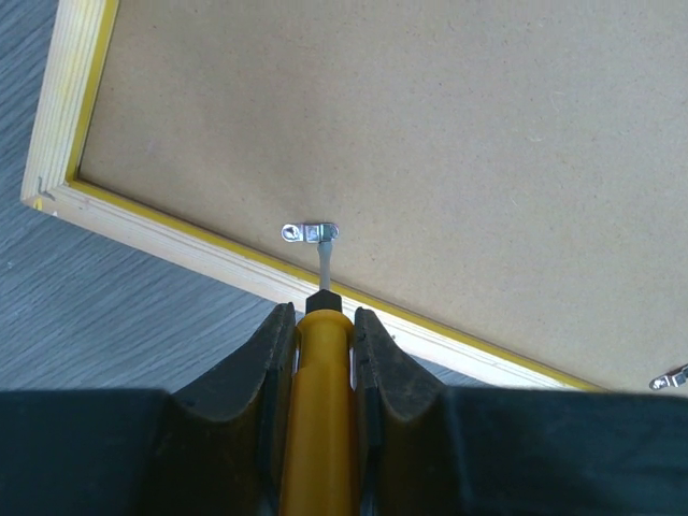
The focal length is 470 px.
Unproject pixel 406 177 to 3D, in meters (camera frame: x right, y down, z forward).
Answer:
(0.026, -0.033, 0.193)

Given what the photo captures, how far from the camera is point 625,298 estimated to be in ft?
0.717

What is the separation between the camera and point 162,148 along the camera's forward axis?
0.188 metres

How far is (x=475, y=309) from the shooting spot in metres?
0.219

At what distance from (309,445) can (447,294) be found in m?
0.135

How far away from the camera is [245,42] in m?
0.171

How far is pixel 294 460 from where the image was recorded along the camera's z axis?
0.305ft

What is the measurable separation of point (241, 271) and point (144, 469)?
172 millimetres

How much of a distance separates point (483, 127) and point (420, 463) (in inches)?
6.47

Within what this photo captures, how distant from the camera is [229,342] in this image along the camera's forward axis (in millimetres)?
231

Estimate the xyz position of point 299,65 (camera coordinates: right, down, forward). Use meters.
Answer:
(-0.017, -0.073, 0.175)

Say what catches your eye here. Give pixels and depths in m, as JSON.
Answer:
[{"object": "screwdriver", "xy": [320, 420], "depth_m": 0.099}, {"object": "metal clip", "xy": [310, 230], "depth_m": 0.201}]

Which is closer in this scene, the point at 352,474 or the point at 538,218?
the point at 352,474

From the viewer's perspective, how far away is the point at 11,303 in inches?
8.57

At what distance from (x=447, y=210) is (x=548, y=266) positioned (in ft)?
0.180

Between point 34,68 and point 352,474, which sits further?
point 34,68

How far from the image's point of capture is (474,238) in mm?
205

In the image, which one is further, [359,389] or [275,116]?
[275,116]
